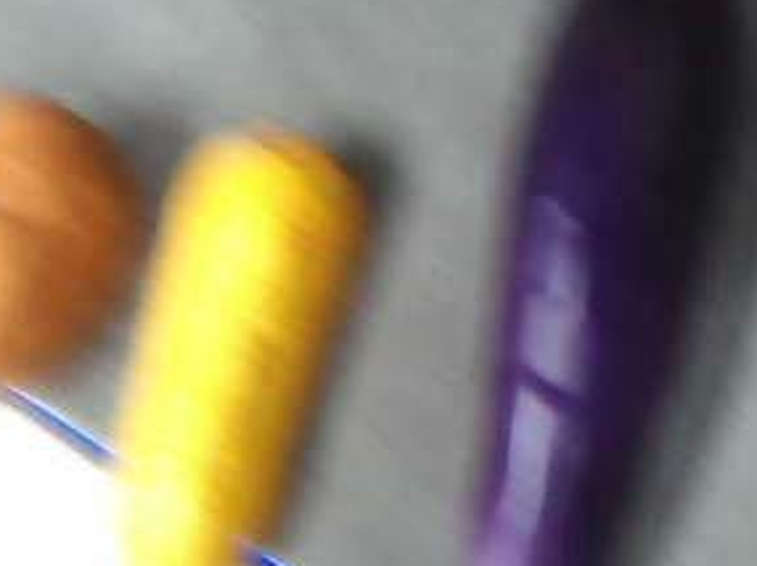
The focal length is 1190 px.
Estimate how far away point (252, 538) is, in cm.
32.2
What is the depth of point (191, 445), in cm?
30.2
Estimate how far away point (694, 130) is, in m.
0.255
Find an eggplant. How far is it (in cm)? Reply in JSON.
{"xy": [623, 154], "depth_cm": 25.2}
